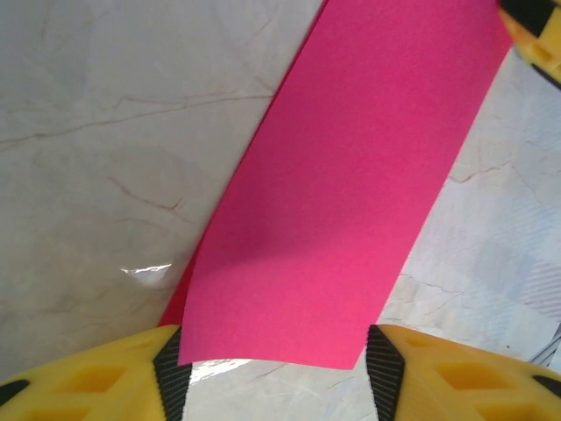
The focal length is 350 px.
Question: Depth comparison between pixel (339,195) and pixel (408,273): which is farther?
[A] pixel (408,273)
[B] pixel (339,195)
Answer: A

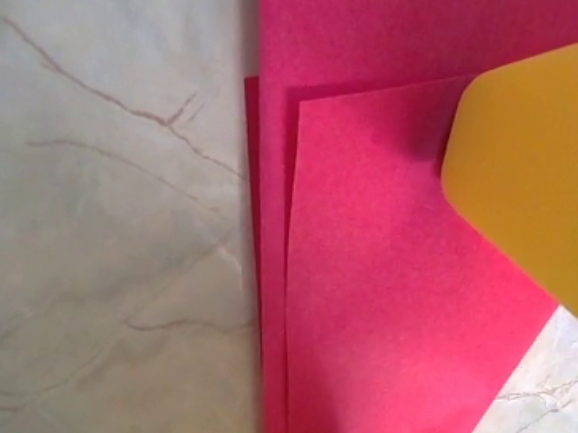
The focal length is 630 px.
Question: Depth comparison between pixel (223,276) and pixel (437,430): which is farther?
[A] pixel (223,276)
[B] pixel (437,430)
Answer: B

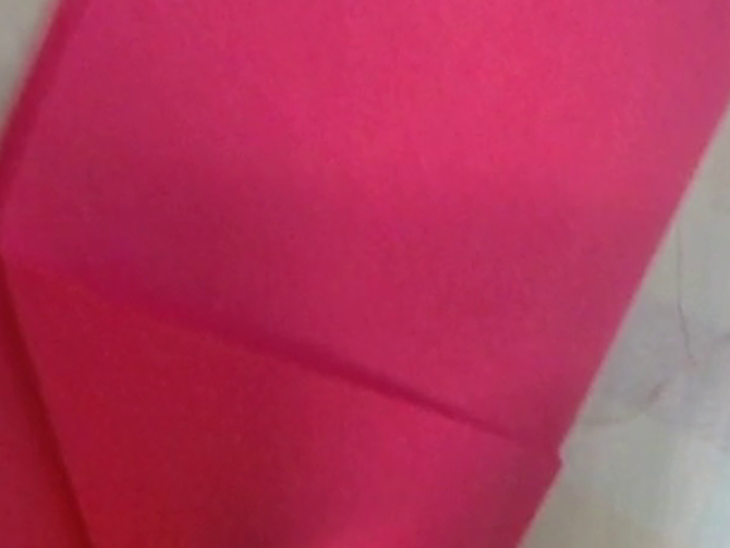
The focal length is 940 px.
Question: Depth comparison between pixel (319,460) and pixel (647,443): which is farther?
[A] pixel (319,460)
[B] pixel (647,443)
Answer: B

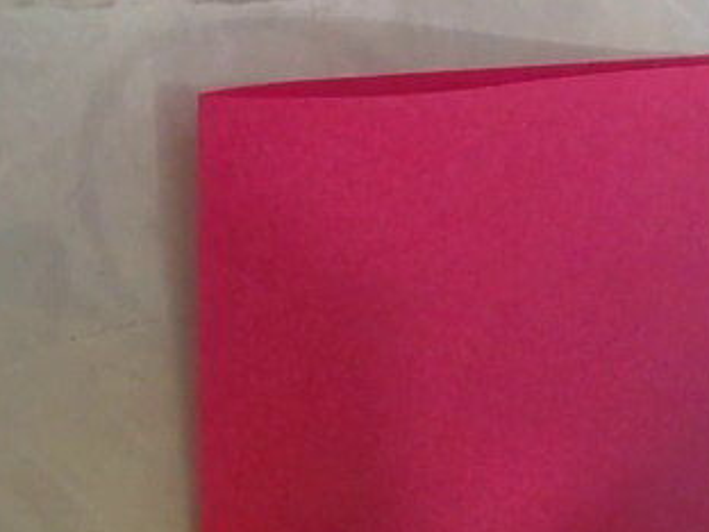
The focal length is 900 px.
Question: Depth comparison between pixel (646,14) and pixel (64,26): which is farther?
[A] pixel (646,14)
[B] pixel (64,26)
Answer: A

